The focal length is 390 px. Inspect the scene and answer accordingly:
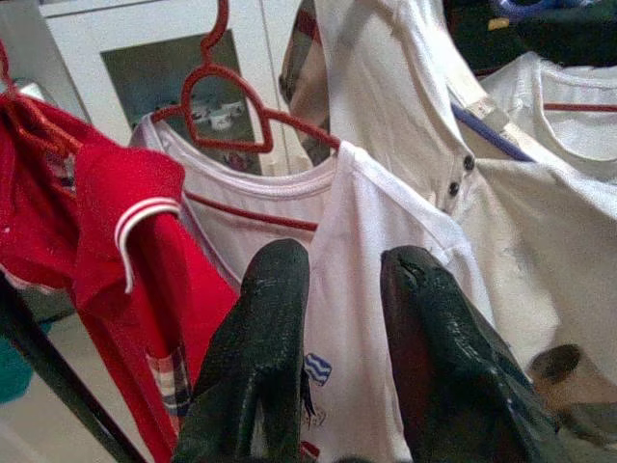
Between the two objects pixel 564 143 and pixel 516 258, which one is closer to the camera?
pixel 516 258

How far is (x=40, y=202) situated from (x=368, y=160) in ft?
0.842

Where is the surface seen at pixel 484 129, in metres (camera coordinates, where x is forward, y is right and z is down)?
(0.272, 0.118, -0.070)

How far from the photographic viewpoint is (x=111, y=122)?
0.799 meters

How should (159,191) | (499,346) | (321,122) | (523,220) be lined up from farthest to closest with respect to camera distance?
(321,122)
(523,220)
(159,191)
(499,346)

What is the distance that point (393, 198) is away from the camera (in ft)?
0.815

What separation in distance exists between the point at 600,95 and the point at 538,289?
0.790 ft

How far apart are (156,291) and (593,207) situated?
26.1 cm

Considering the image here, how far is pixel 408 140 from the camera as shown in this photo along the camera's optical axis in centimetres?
31.8

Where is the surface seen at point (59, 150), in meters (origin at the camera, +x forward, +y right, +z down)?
(0.283, -0.185, -0.058)

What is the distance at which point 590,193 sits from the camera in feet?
0.778

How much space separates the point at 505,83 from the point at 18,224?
0.477 meters

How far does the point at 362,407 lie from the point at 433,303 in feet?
1.166

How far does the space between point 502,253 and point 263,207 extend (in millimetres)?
189

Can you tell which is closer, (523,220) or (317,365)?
(523,220)

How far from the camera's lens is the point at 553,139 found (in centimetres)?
42.4

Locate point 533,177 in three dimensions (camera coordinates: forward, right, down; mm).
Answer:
(260, 146, -35)

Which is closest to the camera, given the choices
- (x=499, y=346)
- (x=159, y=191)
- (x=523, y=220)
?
(x=499, y=346)

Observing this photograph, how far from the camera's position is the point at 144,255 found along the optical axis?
0.208 meters

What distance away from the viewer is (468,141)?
0.954ft

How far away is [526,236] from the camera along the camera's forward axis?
0.943 ft

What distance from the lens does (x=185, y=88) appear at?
0.292m

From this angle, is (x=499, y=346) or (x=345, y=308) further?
(x=345, y=308)
